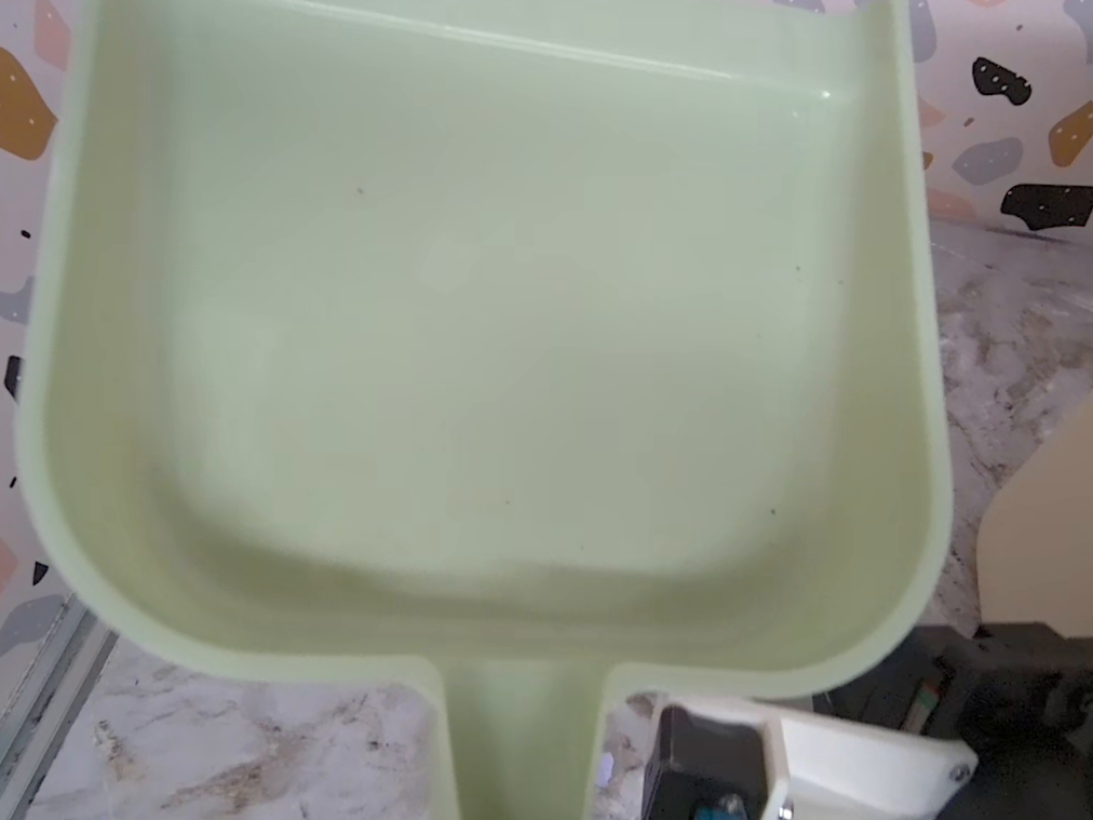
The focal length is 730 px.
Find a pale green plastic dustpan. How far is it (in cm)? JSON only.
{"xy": [483, 414], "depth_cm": 12.6}
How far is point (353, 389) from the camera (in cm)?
12.3
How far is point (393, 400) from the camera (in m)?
0.124
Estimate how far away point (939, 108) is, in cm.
47.8
